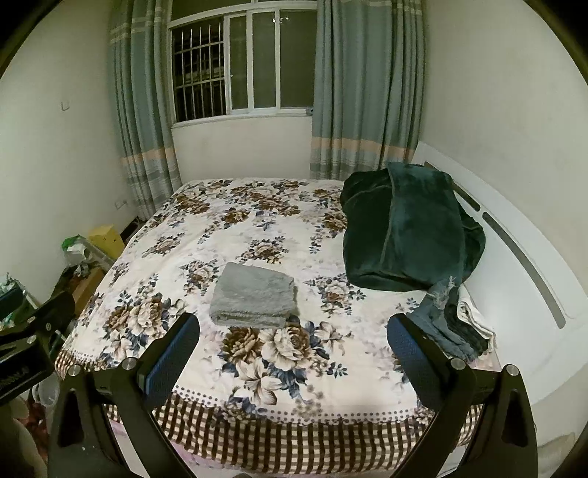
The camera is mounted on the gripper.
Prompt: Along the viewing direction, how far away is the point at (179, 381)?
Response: 1.8 feet

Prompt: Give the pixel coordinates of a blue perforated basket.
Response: I'd need a view that shows the blue perforated basket, and this one doesn't.

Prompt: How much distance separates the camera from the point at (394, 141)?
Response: 5.0 feet

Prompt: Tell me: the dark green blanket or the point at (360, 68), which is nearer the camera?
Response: the dark green blanket

